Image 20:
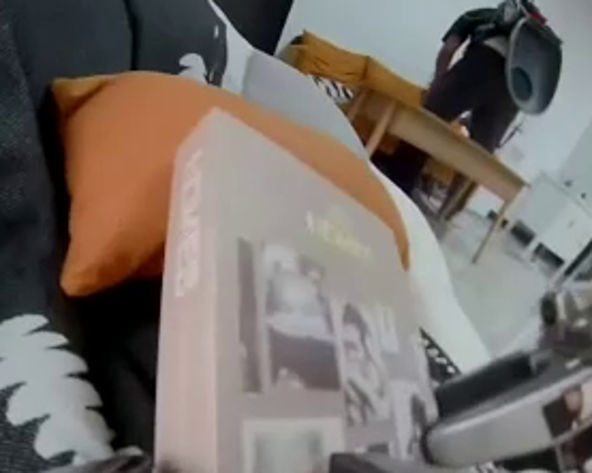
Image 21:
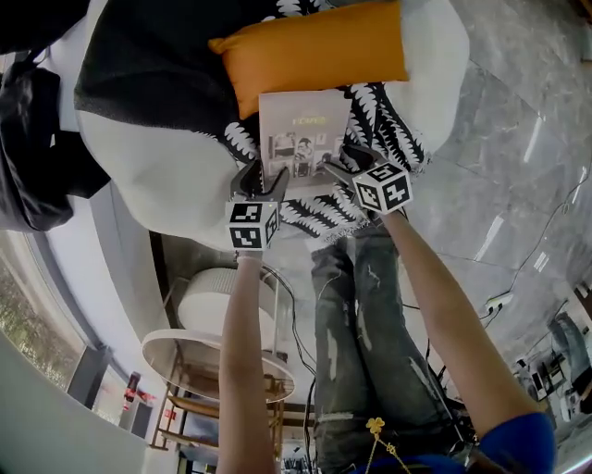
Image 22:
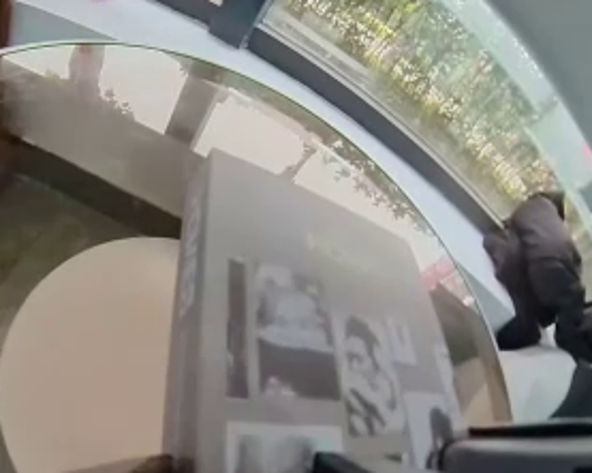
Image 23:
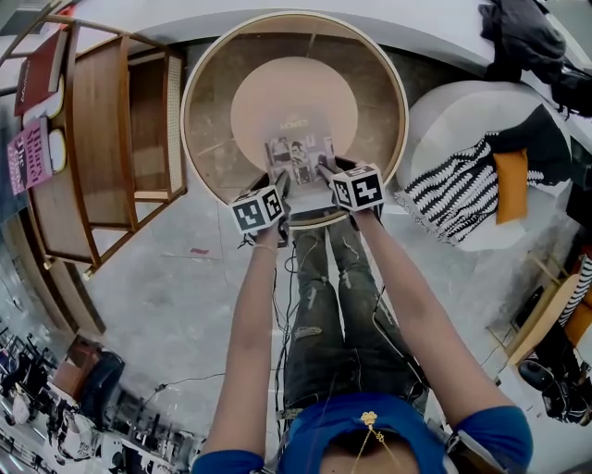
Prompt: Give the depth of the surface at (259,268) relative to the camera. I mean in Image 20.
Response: 11.0 centimetres

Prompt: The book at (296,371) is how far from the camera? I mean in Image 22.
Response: 10.8 centimetres

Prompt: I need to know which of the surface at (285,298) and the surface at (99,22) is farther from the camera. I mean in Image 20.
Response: the surface at (99,22)

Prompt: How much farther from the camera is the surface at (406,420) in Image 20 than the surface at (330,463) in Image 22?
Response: 5.5 centimetres

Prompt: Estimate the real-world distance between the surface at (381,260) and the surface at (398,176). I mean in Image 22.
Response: 61.6 centimetres

